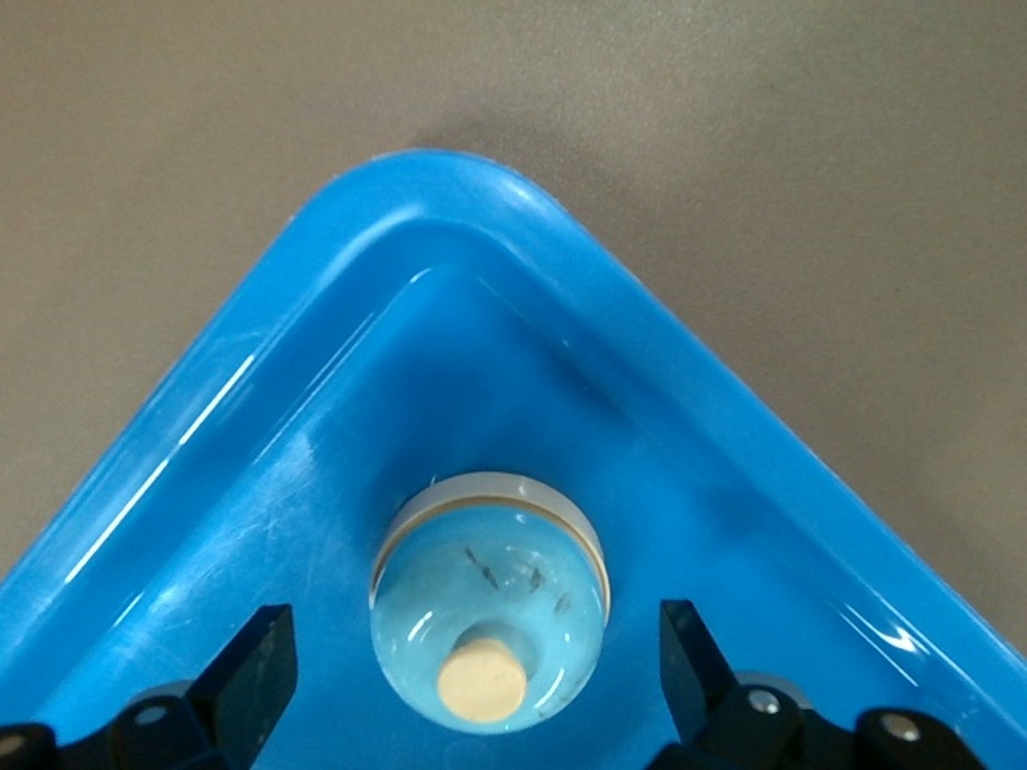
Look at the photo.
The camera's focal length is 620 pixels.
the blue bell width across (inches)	2.3
